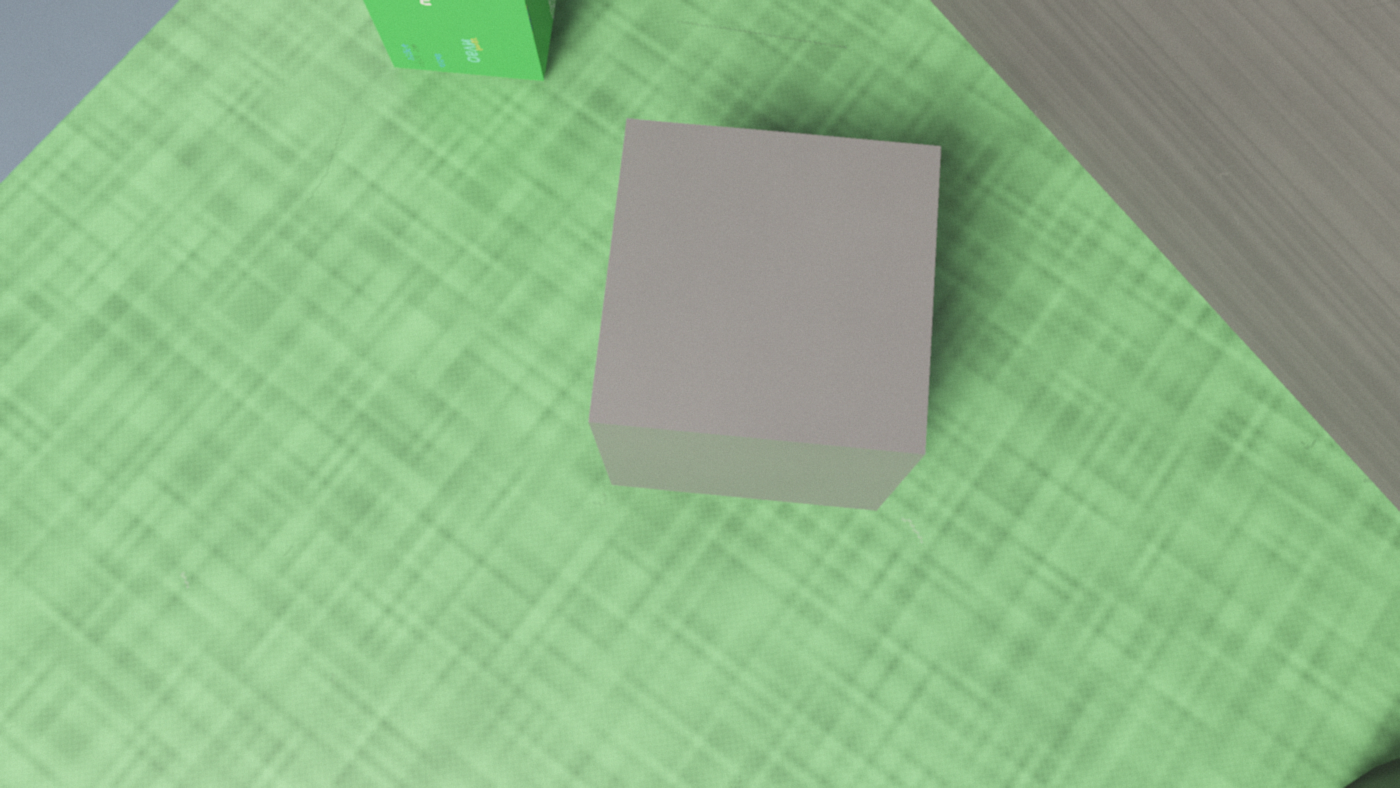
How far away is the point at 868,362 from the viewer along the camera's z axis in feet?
0.698

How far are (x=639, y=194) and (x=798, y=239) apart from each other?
0.030 m

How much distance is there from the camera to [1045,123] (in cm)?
28.9

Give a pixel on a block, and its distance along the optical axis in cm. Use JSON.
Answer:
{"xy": [767, 314], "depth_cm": 21.5}

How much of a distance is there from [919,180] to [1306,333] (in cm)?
9.7

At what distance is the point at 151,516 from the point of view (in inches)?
10.42

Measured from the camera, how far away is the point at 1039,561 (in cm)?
26.2

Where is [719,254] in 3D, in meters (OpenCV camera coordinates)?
(0.004, -0.025, 0.218)

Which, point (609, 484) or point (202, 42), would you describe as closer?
point (609, 484)

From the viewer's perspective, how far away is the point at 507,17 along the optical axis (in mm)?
266

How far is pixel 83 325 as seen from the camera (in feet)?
0.906

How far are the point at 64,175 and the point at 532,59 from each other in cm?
11.5

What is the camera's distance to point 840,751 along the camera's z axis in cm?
25.2

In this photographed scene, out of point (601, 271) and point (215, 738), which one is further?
point (601, 271)

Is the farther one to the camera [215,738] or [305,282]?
[305,282]

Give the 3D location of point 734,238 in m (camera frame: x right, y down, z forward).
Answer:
(0.006, -0.028, 0.219)

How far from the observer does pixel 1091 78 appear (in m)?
0.262

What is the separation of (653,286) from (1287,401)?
0.503 ft
